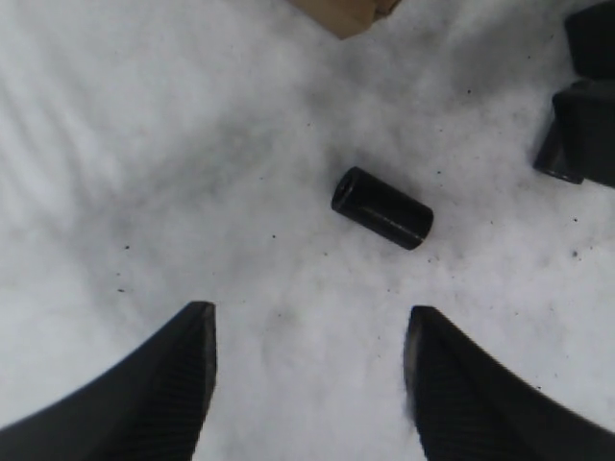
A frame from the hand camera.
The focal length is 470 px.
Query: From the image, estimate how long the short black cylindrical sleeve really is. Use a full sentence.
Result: End to end, the short black cylindrical sleeve spans about 36 mm.
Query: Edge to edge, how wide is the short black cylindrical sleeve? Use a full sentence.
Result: The width across the short black cylindrical sleeve works out to 16 mm.
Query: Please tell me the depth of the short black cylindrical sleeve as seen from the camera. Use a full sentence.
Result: The short black cylindrical sleeve appears at a camera distance of 161 mm.
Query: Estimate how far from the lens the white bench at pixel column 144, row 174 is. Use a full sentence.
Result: From the look of it, the white bench is 163 mm from the camera.
